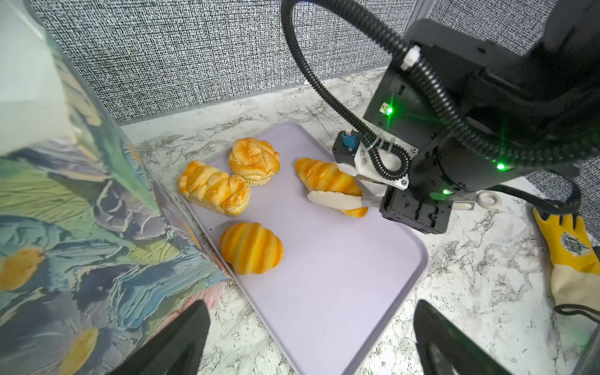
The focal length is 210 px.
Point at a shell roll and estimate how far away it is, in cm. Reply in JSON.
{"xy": [249, 248], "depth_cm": 27.8}
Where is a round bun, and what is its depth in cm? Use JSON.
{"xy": [255, 161], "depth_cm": 35.6}
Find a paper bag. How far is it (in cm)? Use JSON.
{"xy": [81, 227], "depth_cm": 10.0}
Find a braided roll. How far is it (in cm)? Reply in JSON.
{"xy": [213, 188], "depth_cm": 31.4}
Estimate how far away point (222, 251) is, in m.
0.291
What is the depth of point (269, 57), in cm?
50.2
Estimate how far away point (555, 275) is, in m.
0.361
